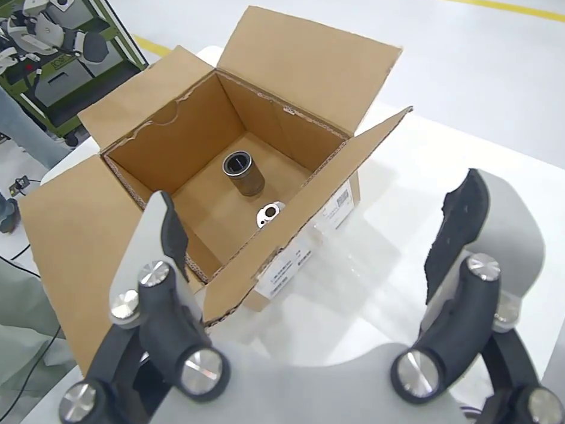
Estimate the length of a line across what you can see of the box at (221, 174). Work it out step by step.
Actual span ≈ 46.0 cm
Opposite edges: (47, 292), (398, 57)
Span in the image = √((398 - 47)² + (292 - 57)²) = 422 px
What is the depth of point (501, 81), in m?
1.47
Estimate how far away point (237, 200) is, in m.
0.52
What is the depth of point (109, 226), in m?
0.33
